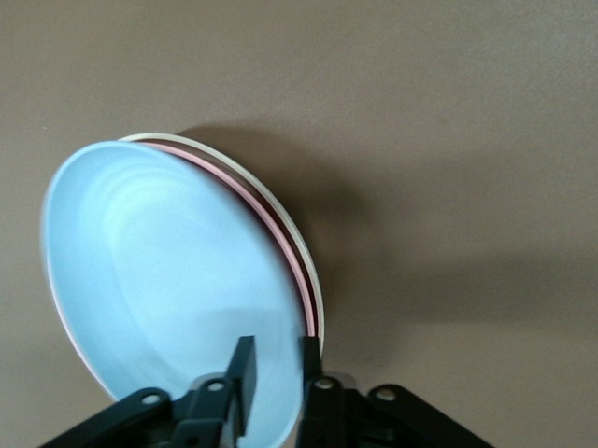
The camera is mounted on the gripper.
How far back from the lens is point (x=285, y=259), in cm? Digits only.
18.1
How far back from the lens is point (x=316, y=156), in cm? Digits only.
18.7
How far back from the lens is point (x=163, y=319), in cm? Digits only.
24.5
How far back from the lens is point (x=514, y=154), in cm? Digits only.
15.2
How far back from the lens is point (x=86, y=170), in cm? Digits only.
19.6
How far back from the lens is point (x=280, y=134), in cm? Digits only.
19.2
